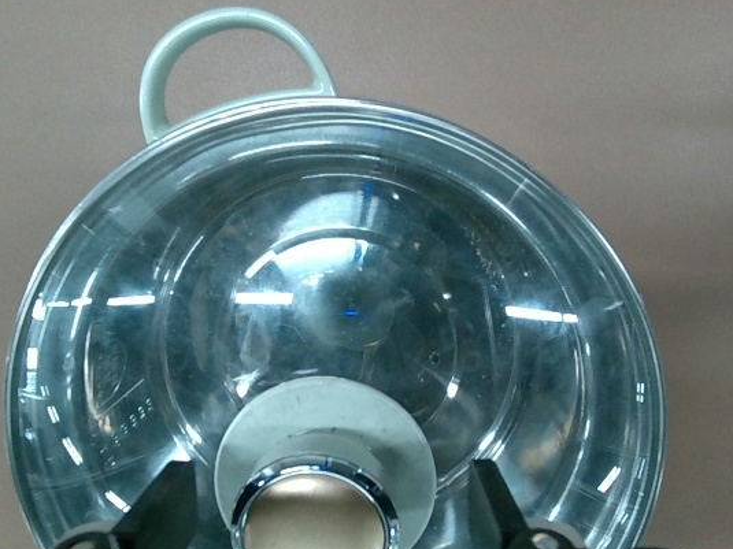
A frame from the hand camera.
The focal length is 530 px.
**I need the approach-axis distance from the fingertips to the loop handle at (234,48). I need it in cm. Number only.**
15.2

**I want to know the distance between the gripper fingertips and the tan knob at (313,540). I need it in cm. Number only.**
2.6

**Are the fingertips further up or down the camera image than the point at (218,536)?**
up

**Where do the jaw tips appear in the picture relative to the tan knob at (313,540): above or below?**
above

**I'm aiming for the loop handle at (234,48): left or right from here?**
left

